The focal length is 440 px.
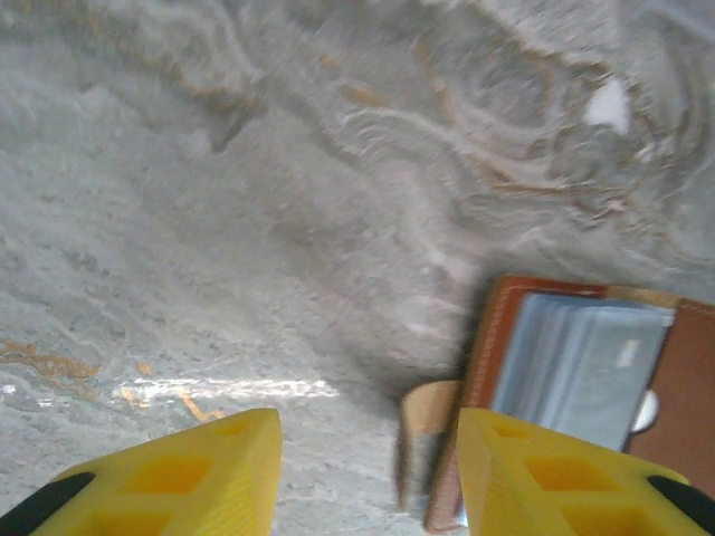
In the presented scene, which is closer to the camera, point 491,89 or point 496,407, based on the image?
point 491,89

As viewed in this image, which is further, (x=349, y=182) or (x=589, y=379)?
(x=589, y=379)

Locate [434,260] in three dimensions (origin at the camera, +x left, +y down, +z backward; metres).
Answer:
(-0.023, -0.003, -0.145)

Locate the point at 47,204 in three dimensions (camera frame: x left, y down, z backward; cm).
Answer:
(7.5, -1.5, -10.2)

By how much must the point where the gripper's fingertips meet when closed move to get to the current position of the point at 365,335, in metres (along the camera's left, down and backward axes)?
(0.000, -0.013, -0.050)

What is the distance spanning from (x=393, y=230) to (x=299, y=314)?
3.9 cm

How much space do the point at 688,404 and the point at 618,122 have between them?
0.123 meters

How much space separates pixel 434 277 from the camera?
14.7 centimetres

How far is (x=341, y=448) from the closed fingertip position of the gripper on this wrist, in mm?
65

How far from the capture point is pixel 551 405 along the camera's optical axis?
0.498ft

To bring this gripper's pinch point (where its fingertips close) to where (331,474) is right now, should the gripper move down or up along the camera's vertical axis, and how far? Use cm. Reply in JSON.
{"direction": "down", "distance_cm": 3.7}

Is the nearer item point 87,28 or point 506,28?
point 87,28

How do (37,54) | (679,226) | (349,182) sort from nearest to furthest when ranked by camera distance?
1. (37,54)
2. (349,182)
3. (679,226)

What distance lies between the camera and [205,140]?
111 mm

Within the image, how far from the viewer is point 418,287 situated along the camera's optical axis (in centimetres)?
14.5

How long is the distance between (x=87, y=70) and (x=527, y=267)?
14.5 cm

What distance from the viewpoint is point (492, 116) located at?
13.9 cm

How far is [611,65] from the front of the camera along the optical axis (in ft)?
0.493

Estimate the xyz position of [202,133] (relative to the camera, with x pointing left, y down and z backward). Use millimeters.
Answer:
(41, -34, -111)

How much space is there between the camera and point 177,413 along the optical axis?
0.416ft

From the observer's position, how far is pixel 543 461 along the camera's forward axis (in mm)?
69

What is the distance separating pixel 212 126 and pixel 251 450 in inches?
3.11

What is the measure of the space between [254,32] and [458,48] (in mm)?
59

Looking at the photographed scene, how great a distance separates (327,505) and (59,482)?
113mm

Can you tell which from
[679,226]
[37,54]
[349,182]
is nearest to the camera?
[37,54]

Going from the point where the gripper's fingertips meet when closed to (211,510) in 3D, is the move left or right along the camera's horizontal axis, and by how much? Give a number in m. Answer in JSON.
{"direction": "left", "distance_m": 0.021}

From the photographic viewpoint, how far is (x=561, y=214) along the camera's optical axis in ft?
0.524
